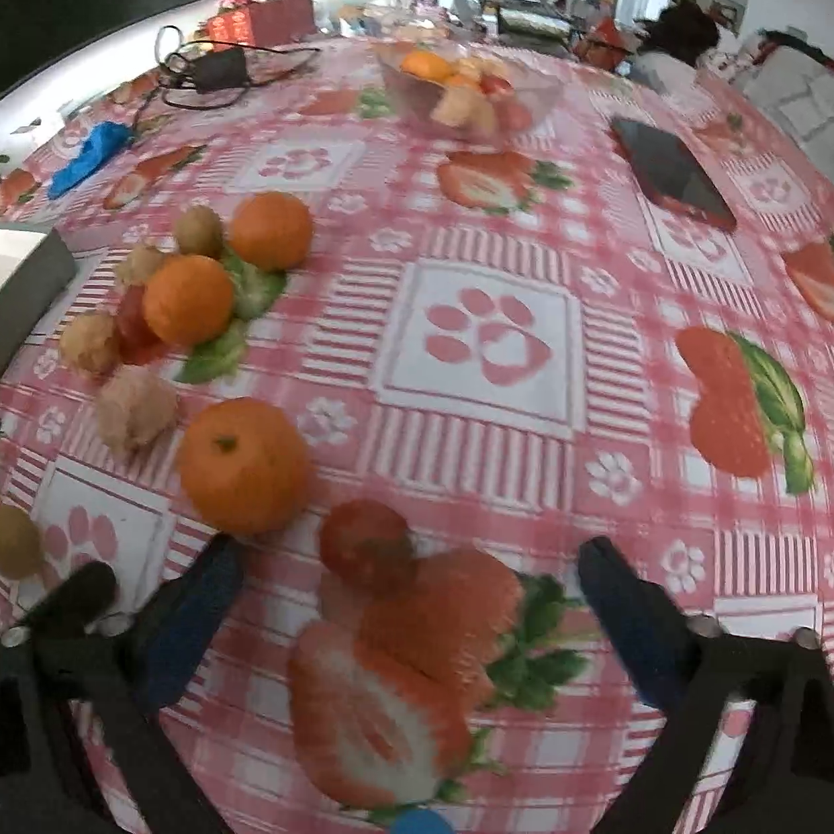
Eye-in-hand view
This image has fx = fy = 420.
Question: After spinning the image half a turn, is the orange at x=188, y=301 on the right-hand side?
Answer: yes

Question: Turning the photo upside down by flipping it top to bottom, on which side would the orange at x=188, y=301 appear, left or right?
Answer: left

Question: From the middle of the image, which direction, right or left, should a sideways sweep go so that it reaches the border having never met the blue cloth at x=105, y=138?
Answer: right

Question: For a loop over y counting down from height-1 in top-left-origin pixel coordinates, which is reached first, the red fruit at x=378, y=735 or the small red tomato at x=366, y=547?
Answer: the red fruit

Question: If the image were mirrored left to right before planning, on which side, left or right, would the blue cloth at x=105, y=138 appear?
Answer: right

